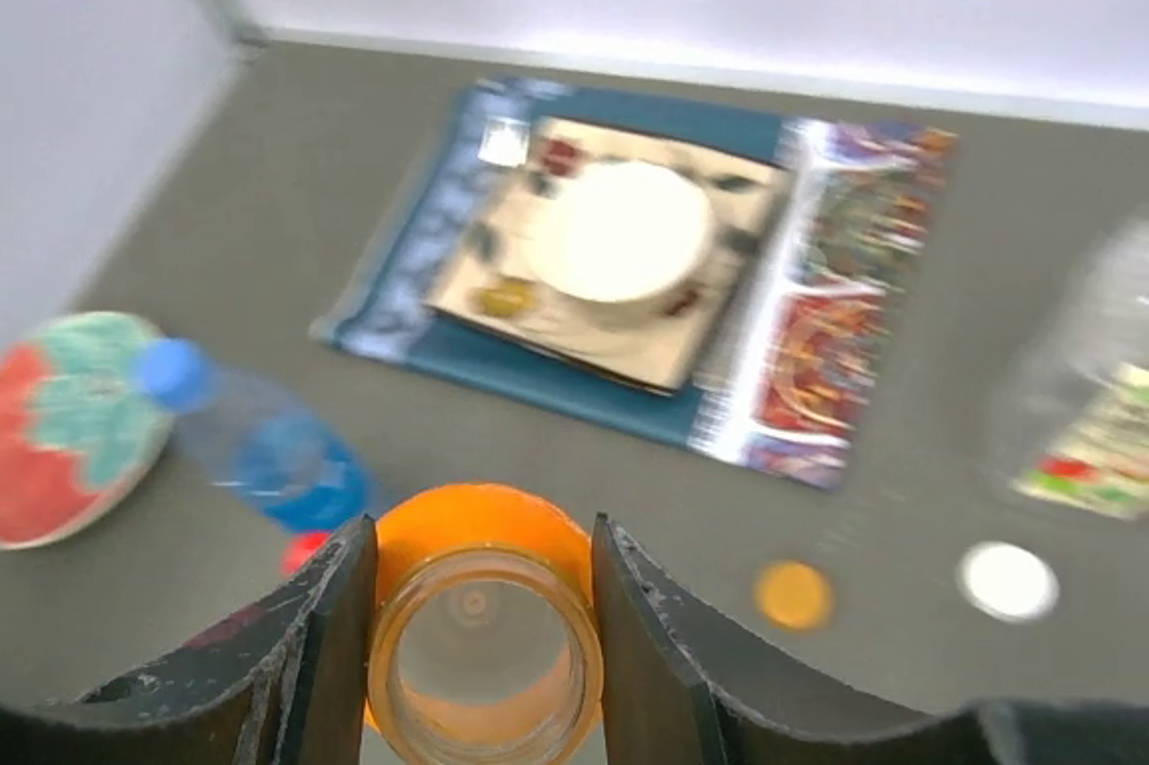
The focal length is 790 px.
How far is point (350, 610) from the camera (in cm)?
11.1
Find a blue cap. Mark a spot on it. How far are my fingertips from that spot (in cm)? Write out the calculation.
Where the fingertips would meet: at (489, 534), depth ≈ 14.9 cm
Blue cap: at (174, 370), depth ≈ 36.8 cm
Forward = object depth − fingertip depth = 36.8 − 14.9 = 21.9 cm
Right of the fingertips ≈ -15.4 cm
Down from the fingertips ≈ -4.7 cm
Straight-line distance = √(forward² + right² + down²) = √(21.9² + (-15.4)² + (-4.7)²) = 27.2 cm
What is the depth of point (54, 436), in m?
0.66
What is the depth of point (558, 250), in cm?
52.9
